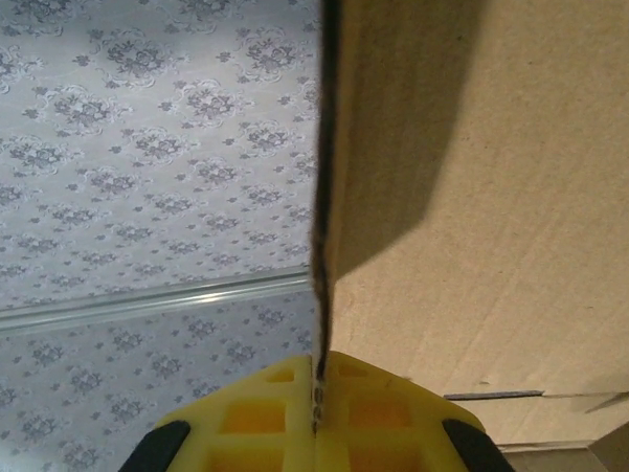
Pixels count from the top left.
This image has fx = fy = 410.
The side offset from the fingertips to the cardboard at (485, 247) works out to 1.8 inches right.
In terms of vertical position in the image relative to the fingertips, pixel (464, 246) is further up.
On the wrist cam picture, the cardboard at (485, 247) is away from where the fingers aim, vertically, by 0.7 inches up.
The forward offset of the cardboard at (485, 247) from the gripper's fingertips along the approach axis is 1.0 inches.
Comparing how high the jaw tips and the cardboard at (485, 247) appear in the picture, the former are lower.
